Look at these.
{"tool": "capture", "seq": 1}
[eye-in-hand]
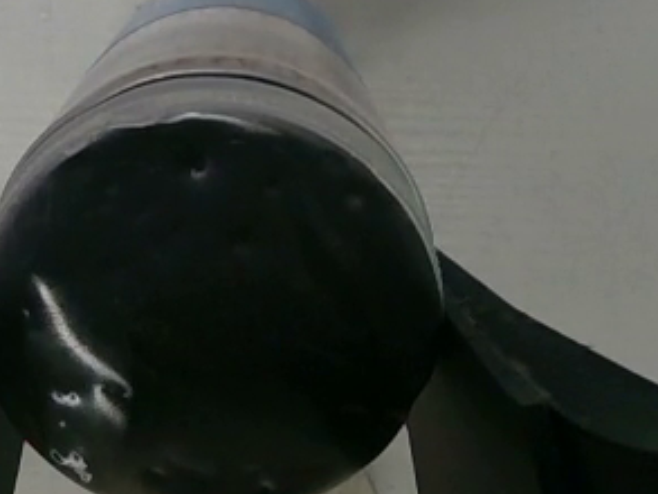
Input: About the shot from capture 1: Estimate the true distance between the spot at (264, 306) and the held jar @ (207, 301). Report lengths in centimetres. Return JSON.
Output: {"answer_cm": 0.7}
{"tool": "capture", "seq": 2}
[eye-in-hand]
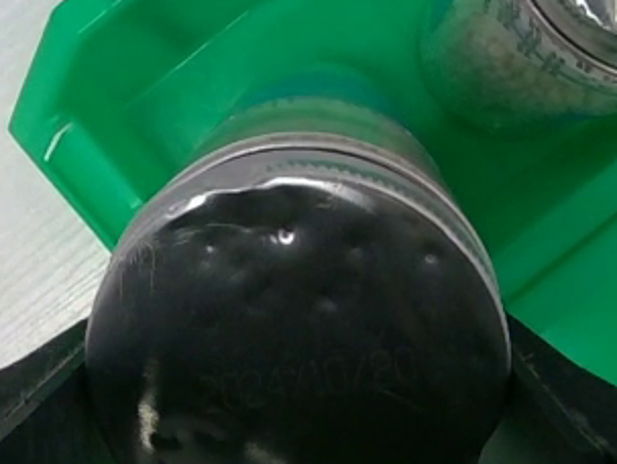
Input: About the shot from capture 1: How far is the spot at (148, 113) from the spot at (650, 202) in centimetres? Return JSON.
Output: {"answer_cm": 19.9}
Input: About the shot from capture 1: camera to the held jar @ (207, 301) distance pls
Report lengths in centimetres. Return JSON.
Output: {"answer_cm": 10.3}
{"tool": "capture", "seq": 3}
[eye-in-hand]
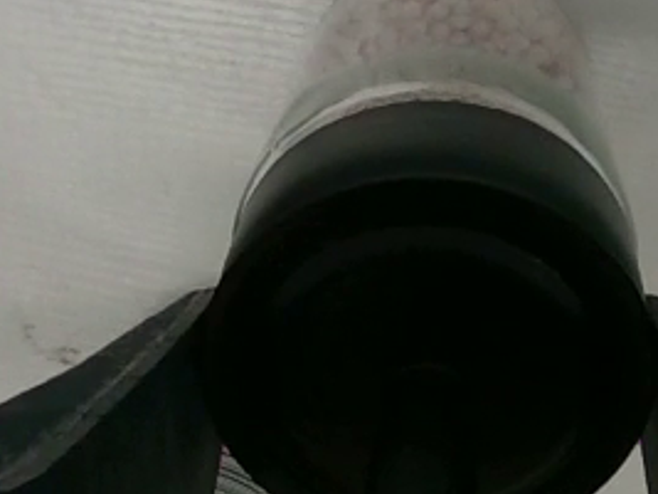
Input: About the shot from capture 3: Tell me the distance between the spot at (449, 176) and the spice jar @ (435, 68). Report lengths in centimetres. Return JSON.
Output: {"answer_cm": 3.8}
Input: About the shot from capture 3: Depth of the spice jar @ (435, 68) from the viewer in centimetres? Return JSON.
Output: {"answer_cm": 14.7}
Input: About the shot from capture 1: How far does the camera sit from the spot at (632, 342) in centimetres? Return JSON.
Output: {"answer_cm": 28.1}
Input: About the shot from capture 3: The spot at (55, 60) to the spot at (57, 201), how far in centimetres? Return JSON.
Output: {"answer_cm": 3.7}
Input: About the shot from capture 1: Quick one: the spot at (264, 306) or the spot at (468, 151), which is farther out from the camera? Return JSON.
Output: {"answer": "spot at (468, 151)"}
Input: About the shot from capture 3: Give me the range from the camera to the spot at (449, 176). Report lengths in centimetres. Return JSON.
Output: {"answer_cm": 11.4}
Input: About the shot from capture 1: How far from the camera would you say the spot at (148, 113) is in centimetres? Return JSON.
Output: {"answer_cm": 9.9}
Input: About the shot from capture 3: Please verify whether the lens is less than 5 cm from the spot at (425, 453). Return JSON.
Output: {"answer": false}
